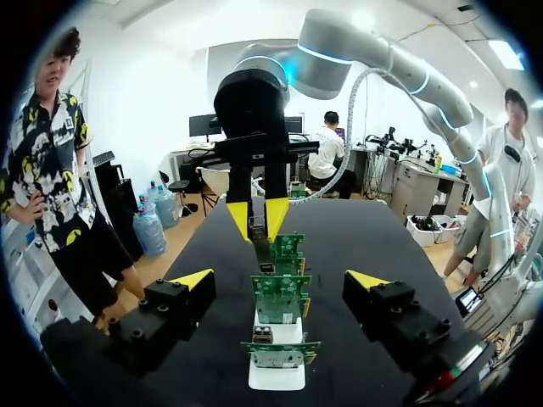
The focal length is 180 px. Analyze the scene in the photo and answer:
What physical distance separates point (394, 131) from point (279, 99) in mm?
2334

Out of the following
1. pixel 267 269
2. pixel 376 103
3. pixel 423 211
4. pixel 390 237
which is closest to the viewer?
pixel 267 269

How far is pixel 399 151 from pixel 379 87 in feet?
4.659

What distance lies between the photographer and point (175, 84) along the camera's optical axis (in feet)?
6.419

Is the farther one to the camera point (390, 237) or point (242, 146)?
point (390, 237)

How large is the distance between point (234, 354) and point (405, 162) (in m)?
2.283

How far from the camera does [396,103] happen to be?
6.970ft

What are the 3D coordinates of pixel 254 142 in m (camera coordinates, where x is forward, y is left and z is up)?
(0.184, 0.026, 0.071)

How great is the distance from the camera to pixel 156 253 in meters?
1.347

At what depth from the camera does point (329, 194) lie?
2.297 metres

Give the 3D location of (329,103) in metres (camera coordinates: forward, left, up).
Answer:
(2.373, -0.791, 1.635)

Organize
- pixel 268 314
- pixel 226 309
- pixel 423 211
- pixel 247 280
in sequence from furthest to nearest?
1. pixel 423 211
2. pixel 247 280
3. pixel 226 309
4. pixel 268 314

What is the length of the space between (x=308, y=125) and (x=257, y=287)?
280.0 centimetres

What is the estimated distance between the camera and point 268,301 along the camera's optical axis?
19.8 cm

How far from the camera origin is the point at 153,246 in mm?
1310

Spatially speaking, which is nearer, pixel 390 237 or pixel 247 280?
pixel 247 280

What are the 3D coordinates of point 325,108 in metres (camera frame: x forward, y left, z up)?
(2.420, -0.725, 1.555)

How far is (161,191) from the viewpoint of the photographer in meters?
1.699

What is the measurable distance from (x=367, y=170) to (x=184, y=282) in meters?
2.719

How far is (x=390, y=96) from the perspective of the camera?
210.3cm

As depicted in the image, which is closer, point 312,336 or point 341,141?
point 312,336

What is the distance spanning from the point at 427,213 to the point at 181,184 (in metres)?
2.985

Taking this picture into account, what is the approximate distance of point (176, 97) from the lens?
210.6cm
